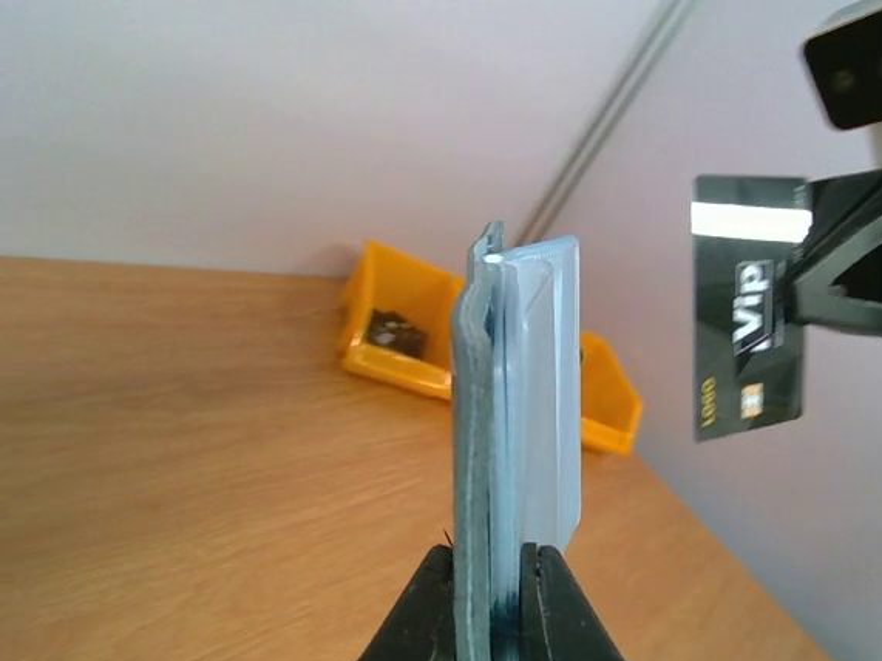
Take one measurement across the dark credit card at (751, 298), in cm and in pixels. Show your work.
True span ≈ 8.4 cm
Edges: (751, 176), (751, 428)
Span in the image = 428 - 176 = 252 px
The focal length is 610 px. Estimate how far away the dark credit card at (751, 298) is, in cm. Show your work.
Depth = focal length * true span / span in the image = 610 * 8.4 / 252 = 20.3 cm
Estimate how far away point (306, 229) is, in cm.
67.3
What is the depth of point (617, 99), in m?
0.825
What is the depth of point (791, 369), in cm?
21.3
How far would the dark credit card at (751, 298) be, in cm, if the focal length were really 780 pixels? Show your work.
Depth = focal length * true span / span in the image = 780 * 8.4 / 252 = 26.0 cm
